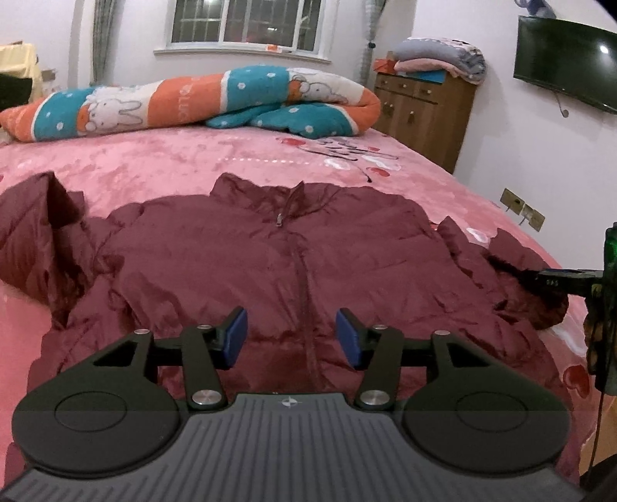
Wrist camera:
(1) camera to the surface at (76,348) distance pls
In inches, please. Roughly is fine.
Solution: 6
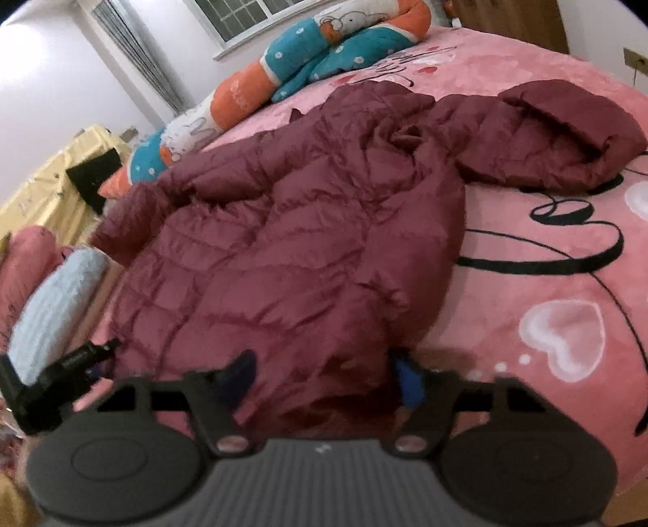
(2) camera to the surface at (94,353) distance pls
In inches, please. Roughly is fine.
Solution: 9
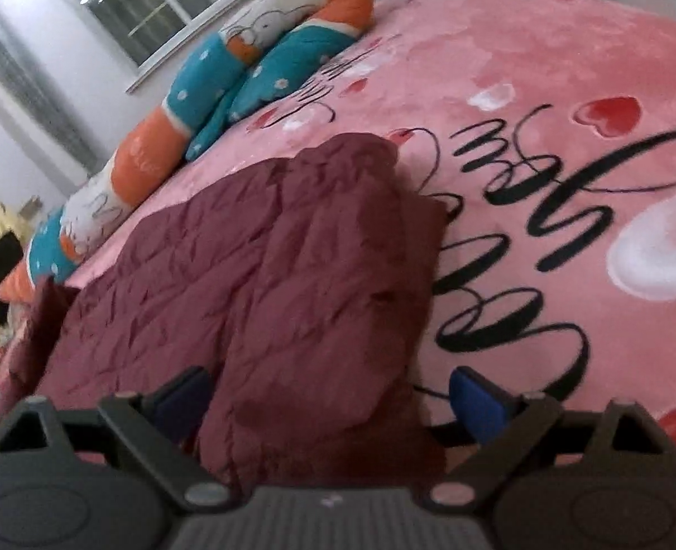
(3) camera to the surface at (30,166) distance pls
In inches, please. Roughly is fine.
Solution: 75
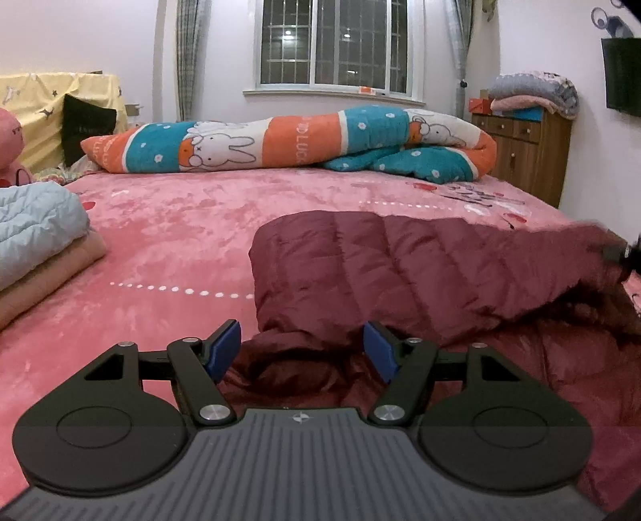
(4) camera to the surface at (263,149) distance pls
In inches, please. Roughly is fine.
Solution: 31
